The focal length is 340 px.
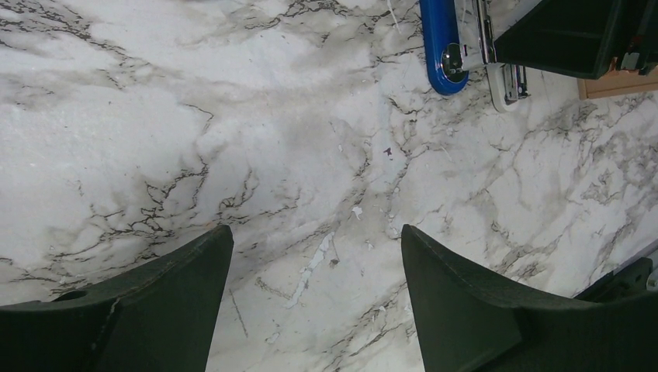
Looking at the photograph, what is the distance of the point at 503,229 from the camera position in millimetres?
305

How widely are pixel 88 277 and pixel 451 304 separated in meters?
0.161

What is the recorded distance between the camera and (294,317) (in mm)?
210

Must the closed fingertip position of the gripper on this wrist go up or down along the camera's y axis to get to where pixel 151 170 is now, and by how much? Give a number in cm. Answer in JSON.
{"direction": "up", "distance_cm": 2.9}

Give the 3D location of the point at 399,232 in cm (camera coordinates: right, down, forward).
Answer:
(4.9, 3.1, 24.5)

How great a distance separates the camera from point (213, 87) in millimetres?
175

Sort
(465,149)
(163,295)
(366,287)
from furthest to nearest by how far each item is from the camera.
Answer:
(465,149) > (366,287) > (163,295)

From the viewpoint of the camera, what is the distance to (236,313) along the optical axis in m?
0.192

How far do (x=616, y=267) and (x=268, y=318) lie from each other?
0.463m

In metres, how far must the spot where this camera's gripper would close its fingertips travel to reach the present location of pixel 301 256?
0.065

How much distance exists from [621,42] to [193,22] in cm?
23.8

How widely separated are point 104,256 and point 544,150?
14.32 inches

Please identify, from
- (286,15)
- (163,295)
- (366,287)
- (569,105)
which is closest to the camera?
(163,295)

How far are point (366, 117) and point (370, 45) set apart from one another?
0.047 metres

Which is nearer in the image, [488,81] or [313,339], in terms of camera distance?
[313,339]

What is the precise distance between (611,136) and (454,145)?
264mm

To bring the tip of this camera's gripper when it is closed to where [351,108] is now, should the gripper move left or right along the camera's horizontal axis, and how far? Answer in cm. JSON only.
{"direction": "right", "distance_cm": 1.9}

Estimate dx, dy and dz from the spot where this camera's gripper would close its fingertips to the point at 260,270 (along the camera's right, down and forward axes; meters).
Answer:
(-0.035, 0.029, 0.047)

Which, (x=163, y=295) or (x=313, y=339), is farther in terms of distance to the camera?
(x=313, y=339)

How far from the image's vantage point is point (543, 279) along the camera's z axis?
34.6cm

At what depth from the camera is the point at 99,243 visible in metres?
0.157

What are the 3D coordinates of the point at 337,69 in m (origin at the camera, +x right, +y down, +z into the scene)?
(0.003, -0.075, 0.209)

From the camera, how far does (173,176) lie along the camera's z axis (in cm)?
16.9

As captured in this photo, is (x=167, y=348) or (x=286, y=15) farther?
(x=286, y=15)

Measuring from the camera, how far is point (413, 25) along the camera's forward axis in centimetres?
23.4

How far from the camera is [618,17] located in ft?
0.594

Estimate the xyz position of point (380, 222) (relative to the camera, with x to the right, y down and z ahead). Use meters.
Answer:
(0.034, 0.023, 0.236)
